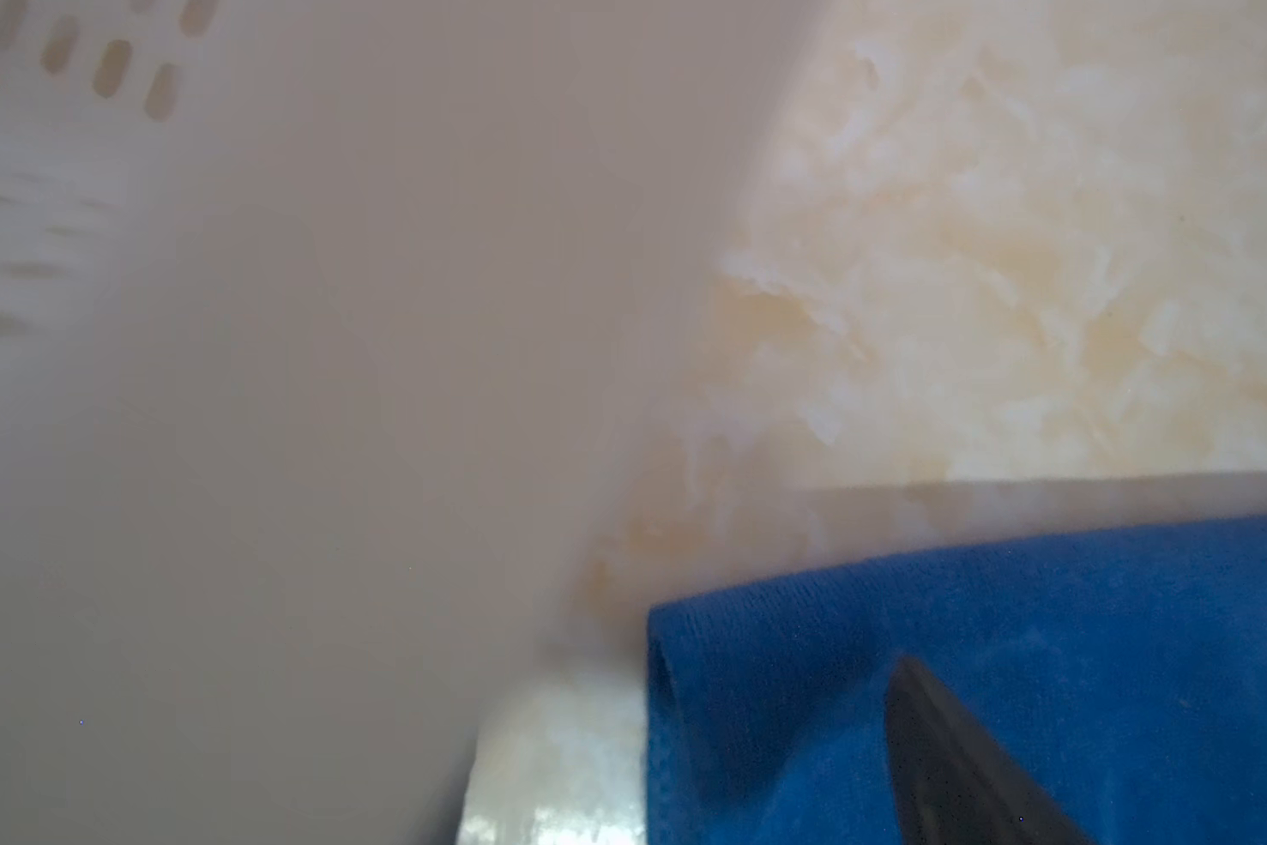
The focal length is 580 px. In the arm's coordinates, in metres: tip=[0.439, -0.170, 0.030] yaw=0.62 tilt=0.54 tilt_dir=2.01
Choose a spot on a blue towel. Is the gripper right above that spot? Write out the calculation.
Blue towel: at (1249, 689)
Spot straight below the gripper: (661, 647)
Offset right in the picture ≈ 0.125 m
Offset up in the picture ≈ -0.012 m
Picture right, in the arm's axes = (cos(yaw), sin(yaw)) = (cos(0.62), sin(0.62)) = (0.814, 0.581)
Picture up, in the arm's axes = (-sin(yaw), cos(yaw)) = (-0.581, 0.814)
Move = offset right × picture right + offset up × picture up = 0.125 × (0.814, 0.581) + (-0.012) × (-0.581, 0.814) = (0.109, 0.063) m
Target = tip + move = (0.439, -0.170) + (0.109, 0.063) = (0.548, -0.107) m
Distance to move = √(0.109² + 0.063²) = 0.126 m
Lined up (within 0.02 m)? 0.126 ≥ 0.02, so no
